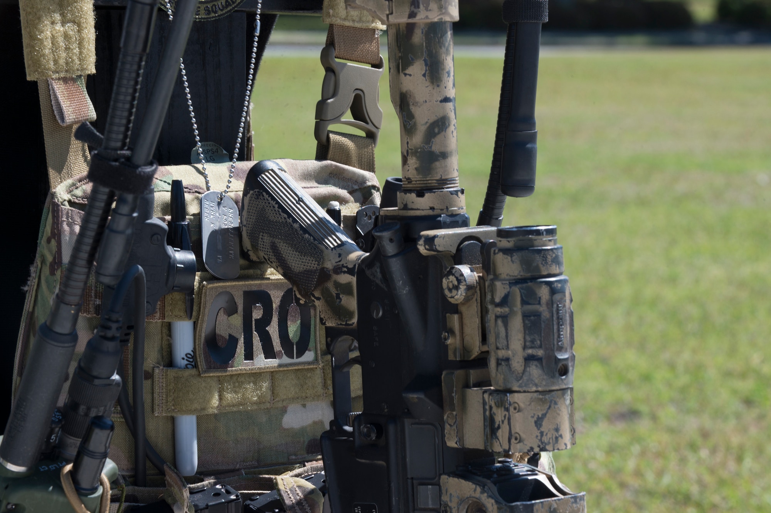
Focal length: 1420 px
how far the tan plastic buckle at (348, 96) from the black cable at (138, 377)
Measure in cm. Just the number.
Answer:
21.4
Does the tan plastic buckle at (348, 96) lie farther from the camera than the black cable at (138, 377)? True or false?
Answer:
True
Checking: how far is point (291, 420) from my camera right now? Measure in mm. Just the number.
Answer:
723
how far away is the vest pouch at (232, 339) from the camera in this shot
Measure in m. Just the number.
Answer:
0.701
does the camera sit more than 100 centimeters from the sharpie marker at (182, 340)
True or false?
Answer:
False
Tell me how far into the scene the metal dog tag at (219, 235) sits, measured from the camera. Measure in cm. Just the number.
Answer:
69.6
